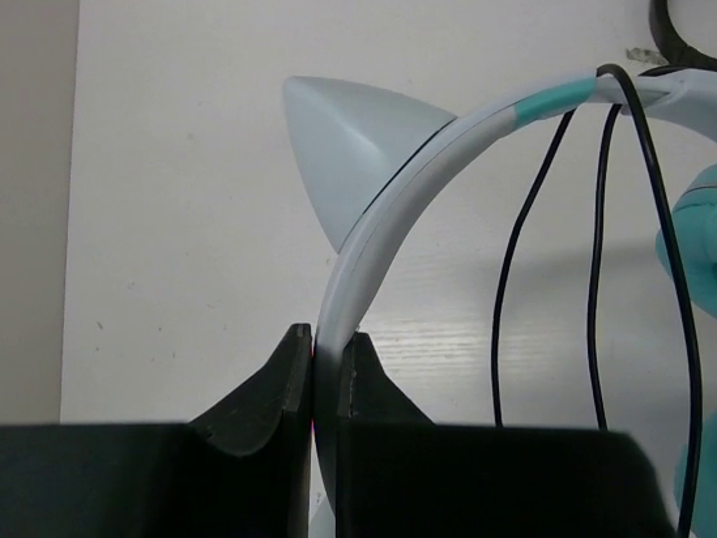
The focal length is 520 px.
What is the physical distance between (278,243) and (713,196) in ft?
1.088

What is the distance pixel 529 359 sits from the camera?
355mm

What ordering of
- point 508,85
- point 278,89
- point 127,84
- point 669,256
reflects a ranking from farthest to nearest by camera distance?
point 127,84
point 278,89
point 508,85
point 669,256

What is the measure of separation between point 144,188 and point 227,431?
47.6cm

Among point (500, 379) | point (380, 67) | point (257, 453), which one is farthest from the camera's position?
point (380, 67)

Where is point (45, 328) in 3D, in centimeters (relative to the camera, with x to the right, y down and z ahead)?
(-30.0, 5.7, 48.3)

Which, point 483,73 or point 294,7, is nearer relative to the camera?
point 483,73

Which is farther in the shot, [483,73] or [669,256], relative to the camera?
[483,73]

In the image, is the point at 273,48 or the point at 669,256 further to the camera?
the point at 273,48

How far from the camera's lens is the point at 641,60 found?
369 millimetres

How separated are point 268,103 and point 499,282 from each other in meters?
0.263

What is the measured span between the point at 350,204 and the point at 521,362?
0.862ft

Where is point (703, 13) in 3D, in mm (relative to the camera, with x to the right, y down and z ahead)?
(240, -177, 360)

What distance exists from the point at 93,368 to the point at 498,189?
39.7 centimetres

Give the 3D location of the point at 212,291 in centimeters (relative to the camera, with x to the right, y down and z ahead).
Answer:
(-12.9, 2.0, 45.0)

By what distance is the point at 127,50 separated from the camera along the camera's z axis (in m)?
0.540

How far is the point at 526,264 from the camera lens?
0.368 m

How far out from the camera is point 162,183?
0.491 meters

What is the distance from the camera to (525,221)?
0.374 meters

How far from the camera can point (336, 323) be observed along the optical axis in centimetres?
12.5

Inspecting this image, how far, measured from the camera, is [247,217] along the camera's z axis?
452 mm

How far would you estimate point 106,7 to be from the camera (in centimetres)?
56.4

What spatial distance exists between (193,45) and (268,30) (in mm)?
84
